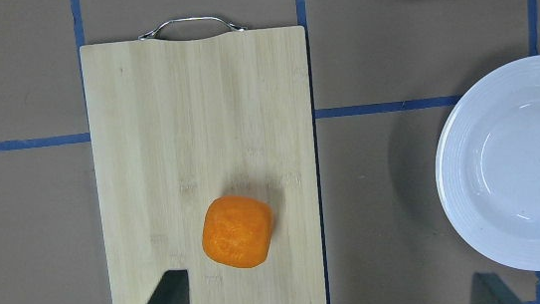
the orange broader than 14 cm
Return a boolean.
False
How far away does the orange sit from the point where this was shot?
46.4 cm.
